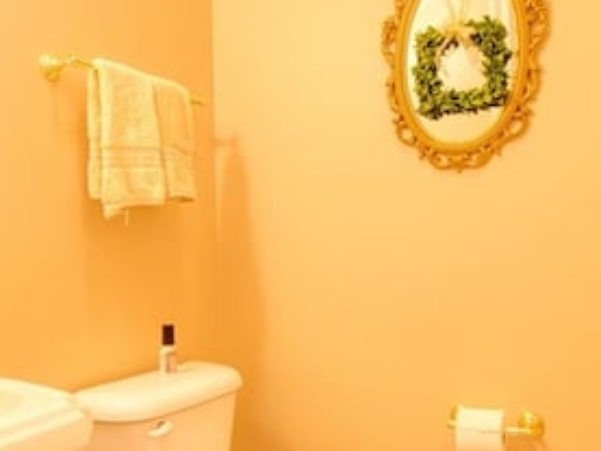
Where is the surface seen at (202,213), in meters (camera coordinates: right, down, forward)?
(-0.29, -0.03, 1.80)

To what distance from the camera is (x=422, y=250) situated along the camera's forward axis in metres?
1.60

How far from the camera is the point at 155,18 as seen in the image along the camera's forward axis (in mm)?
1651

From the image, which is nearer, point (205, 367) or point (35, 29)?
point (35, 29)

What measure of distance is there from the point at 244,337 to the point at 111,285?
0.51 m

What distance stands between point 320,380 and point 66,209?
0.83 meters

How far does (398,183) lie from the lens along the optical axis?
5.37 feet

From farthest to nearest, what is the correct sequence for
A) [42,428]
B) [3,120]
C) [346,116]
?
1. [346,116]
2. [3,120]
3. [42,428]

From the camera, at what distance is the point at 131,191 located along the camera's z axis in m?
1.35

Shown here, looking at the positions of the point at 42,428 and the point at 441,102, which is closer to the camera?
the point at 42,428

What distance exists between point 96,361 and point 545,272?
1059mm

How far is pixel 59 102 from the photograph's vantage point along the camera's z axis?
1.32 metres

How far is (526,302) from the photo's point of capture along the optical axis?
149cm

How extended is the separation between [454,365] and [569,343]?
263mm

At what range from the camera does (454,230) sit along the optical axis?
5.14 feet

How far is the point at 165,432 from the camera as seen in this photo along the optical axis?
1264mm

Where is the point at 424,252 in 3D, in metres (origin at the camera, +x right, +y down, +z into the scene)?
(0.31, 0.07, 1.60)

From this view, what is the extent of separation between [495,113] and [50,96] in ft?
3.33

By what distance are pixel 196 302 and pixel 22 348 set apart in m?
0.60

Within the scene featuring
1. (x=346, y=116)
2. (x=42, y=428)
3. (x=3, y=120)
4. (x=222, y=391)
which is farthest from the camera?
(x=346, y=116)

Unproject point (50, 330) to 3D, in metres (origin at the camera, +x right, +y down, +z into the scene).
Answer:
(-0.53, 0.23, 1.27)

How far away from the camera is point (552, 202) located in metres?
1.48
